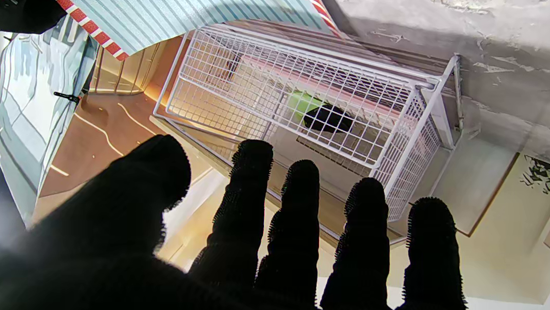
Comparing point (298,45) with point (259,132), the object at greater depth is point (259,132).
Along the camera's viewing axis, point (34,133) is 146.2 centimeters out.
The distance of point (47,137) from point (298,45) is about 153.5 centimeters.
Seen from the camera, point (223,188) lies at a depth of 64.8 centimeters.
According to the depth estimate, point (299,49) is 29.9 centimeters from the camera.
